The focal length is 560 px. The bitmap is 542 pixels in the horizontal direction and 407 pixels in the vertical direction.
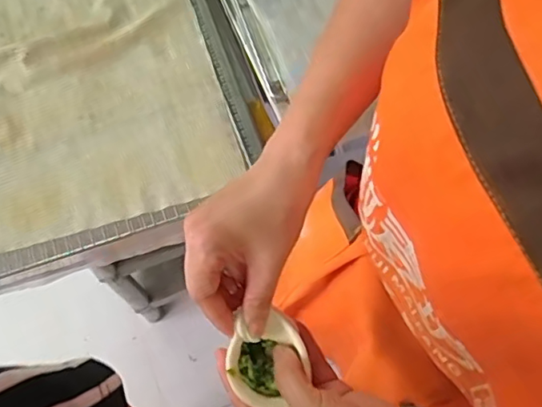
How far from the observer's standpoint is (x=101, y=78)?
696 mm

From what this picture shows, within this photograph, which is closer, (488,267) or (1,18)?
(488,267)

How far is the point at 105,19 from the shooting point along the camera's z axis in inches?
28.99

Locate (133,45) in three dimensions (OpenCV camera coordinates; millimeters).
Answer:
(-175, -200, 713)

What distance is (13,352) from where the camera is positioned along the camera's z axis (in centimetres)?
117.4

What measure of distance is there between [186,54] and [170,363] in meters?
0.808

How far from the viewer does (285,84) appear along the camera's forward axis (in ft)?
2.227

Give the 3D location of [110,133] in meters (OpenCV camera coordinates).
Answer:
(-0.192, -0.084, 0.670)

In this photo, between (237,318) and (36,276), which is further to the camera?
(36,276)

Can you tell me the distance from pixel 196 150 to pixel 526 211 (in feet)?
1.610

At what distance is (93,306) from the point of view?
49.69 inches

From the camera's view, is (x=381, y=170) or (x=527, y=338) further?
(x=381, y=170)

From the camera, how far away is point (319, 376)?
406 millimetres

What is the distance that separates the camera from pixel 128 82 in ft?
2.284

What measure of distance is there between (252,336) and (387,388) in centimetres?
15.6

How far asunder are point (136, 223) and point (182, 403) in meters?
0.757

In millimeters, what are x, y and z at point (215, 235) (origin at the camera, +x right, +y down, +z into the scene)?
(-35, 20, 356)

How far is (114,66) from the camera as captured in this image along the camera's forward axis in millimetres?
703

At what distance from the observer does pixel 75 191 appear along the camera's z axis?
0.648 metres

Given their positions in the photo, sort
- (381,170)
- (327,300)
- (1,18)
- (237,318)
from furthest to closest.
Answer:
(1,18) > (327,300) > (237,318) > (381,170)

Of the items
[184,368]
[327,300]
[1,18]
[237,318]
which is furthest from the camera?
[184,368]

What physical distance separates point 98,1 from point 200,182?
0.302 metres

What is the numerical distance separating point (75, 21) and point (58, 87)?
10.3 centimetres
